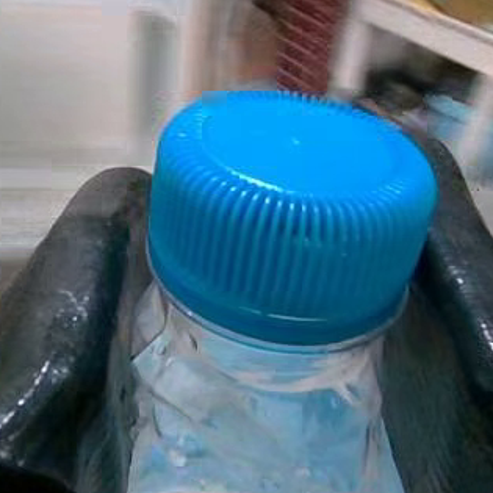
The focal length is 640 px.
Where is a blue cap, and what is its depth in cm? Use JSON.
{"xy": [293, 201], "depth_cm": 6.0}
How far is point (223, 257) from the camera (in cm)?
6.3
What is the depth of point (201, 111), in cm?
7.5
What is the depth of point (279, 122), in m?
0.07
